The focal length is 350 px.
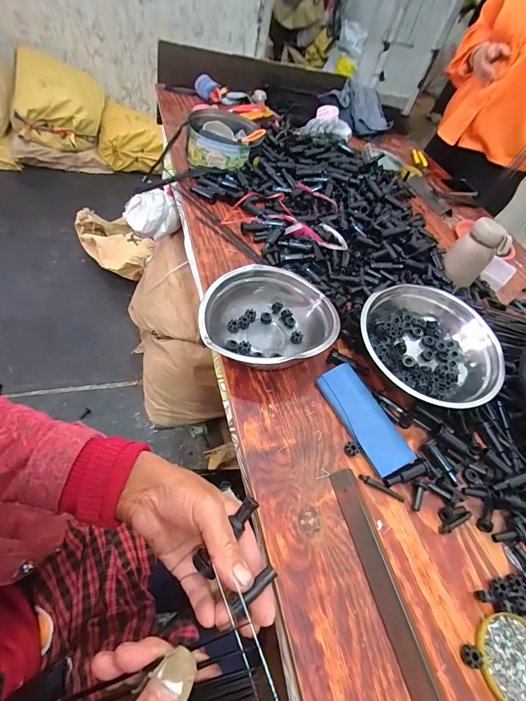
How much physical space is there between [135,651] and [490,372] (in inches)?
20.98

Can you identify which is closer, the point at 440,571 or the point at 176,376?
the point at 440,571

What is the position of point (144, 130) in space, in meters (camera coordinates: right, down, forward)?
(-0.709, -1.314, 2.099)

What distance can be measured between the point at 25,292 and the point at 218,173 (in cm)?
114.8

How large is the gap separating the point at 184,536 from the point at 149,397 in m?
0.939

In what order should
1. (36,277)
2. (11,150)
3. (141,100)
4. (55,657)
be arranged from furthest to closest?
1. (141,100)
2. (11,150)
3. (36,277)
4. (55,657)

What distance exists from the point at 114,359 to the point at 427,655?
127.8 centimetres

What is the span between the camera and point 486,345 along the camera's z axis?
1.715 feet

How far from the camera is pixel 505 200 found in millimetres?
1280

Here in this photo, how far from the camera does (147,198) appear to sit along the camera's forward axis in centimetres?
82.8

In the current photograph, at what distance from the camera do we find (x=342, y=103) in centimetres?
120.0

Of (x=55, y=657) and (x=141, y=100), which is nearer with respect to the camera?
(x=55, y=657)

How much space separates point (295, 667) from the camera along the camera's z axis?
0.334 metres

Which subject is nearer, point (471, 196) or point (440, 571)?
point (440, 571)

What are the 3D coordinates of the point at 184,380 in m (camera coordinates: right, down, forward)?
(-0.233, 0.088, 1.043)

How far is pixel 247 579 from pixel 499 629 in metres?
0.329

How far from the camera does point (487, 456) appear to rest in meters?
0.507

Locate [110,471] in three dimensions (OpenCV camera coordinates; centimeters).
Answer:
(-13.3, 10.5, 30.5)

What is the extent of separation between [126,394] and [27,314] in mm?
566

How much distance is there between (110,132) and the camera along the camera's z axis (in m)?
2.042

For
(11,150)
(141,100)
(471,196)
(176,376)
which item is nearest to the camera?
(176,376)

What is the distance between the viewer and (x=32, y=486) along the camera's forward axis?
0.305 meters

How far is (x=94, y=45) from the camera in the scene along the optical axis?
2117 millimetres
